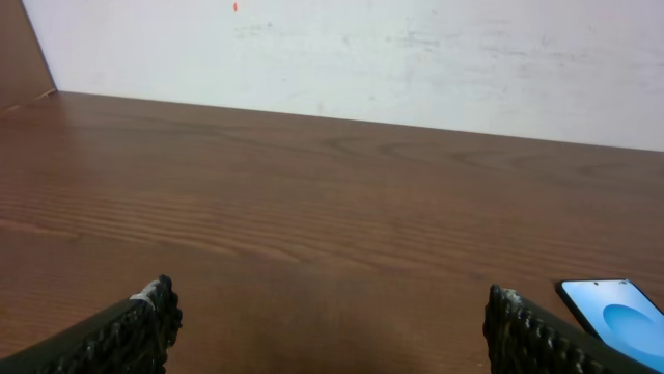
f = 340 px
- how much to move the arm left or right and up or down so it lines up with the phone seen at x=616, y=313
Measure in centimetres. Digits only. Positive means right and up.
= +24.2, -15.1
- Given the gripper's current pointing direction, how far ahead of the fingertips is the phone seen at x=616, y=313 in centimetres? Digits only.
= 13.9
